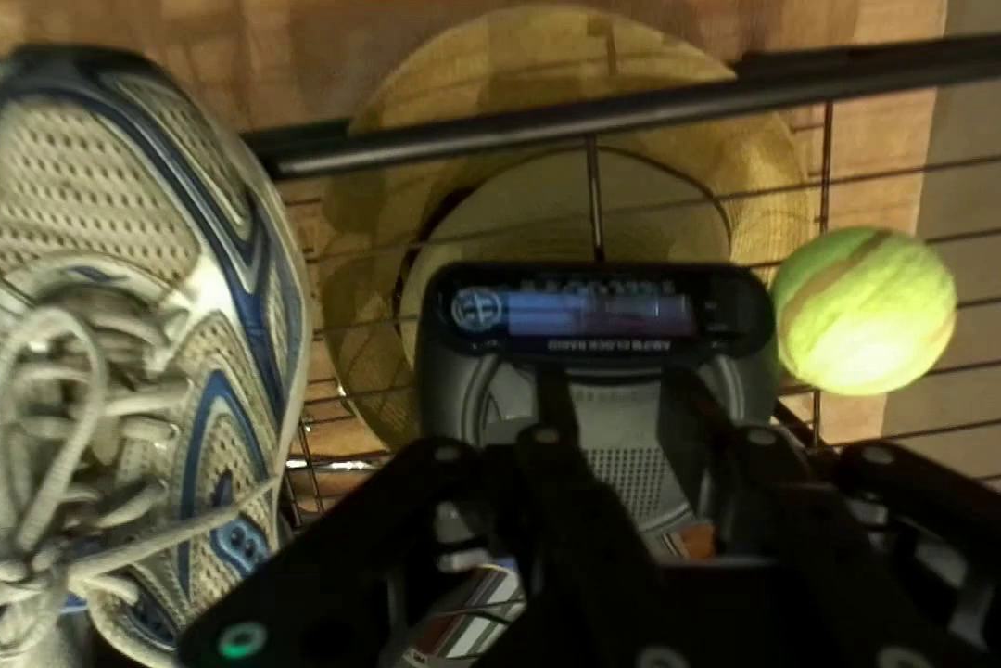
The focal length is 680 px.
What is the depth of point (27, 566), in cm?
18.5
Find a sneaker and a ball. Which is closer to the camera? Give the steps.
Sneaker: pixel (138, 318), depth ≈ 21.2 cm
Ball: pixel (864, 289), depth ≈ 24.2 cm
Depths: 21.2 < 24.2
Closer: sneaker
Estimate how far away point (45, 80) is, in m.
0.188
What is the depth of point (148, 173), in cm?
20.3
